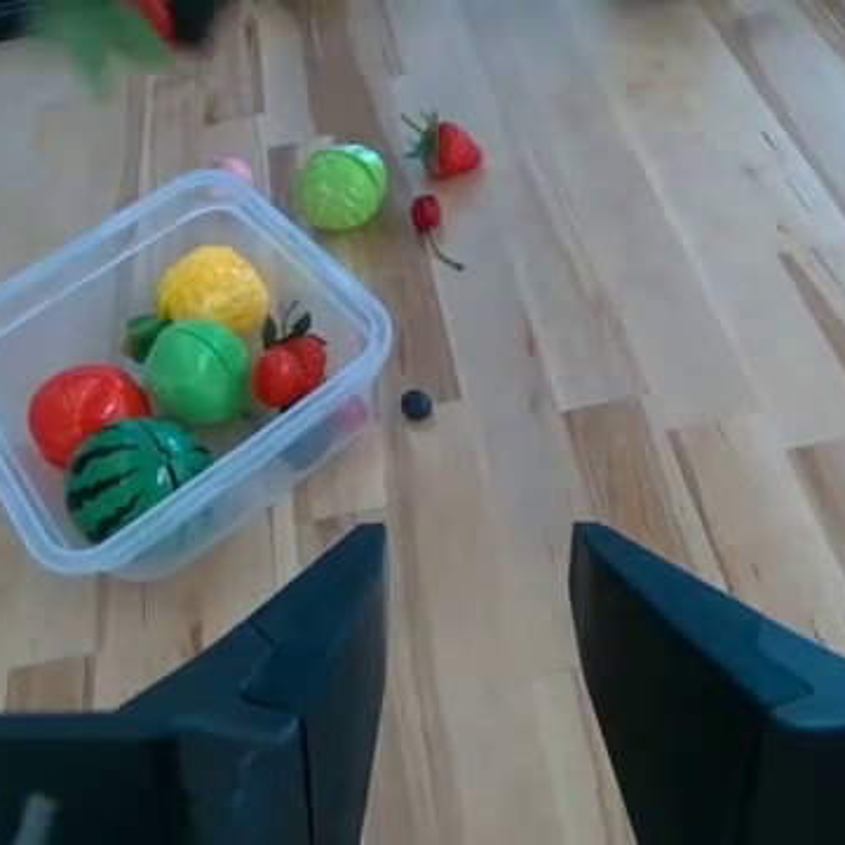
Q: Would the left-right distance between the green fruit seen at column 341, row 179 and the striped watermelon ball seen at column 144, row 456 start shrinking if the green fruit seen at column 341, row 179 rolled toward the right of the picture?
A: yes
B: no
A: B: no
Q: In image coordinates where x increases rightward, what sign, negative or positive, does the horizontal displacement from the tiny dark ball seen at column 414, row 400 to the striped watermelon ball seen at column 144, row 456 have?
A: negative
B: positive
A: A: negative
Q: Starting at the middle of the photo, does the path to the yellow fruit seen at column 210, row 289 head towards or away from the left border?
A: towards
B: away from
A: A: towards
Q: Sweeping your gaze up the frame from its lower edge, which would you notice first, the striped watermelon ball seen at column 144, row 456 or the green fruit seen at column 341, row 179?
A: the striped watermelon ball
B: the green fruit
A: A: the striped watermelon ball
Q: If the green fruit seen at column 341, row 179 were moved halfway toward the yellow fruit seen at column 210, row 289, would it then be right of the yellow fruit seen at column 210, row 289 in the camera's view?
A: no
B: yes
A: B: yes
